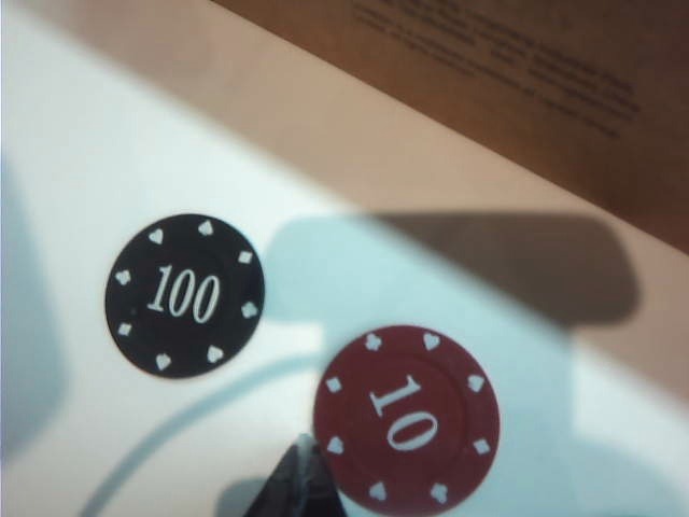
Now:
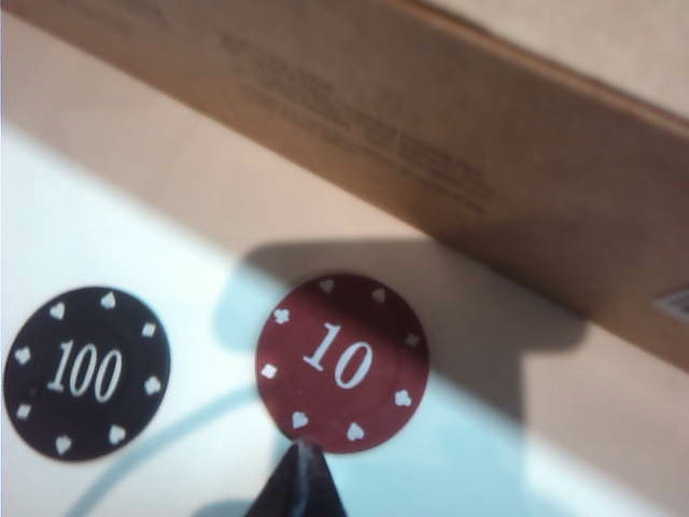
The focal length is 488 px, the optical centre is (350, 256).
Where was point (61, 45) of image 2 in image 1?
out of view
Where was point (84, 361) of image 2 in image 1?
[183, 284]
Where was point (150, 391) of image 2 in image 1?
[246, 315]
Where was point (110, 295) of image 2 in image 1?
[207, 223]
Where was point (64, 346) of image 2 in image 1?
[163, 270]
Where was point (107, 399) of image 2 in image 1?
[205, 320]
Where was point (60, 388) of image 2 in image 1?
[160, 309]
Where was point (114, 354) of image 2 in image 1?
[212, 279]
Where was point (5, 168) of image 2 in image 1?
[103, 95]
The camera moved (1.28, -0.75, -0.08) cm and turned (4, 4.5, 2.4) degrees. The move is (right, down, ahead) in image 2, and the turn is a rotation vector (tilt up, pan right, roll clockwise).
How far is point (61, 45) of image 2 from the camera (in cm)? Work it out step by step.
Same point in image 1: out of view, so can't triangulate
Estimated depth ≈ 13.2 cm
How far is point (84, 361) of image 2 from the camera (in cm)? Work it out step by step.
Same point in image 1: (183, 284)
Lens distortion: small
With the camera's turn undone = (183, 284) rotated by (-4, -4.5, -2.4) degrees = (140, 328)
Shift in x = 140 − 84 = 56 px
Pixels from centre = 140 − 350 = -210 px
Depth = (focal length × move right − pixels from centre × move ahead) / shift = (488 × 1.28 − (-210) × (-0.08)) / 56 = (624.64 − 16.8) / 56 = 607.84 / 56 = 10.9 cm
